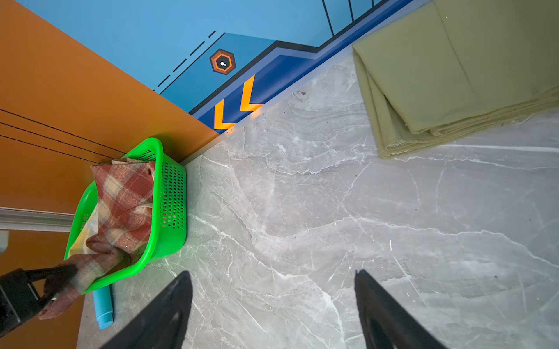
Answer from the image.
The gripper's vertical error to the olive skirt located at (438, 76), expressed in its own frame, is 7.4 cm up.
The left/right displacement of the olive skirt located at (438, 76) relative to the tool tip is 21.3 cm to the right.
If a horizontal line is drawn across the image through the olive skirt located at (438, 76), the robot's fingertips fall below it.
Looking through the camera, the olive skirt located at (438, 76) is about 24.8 cm away.
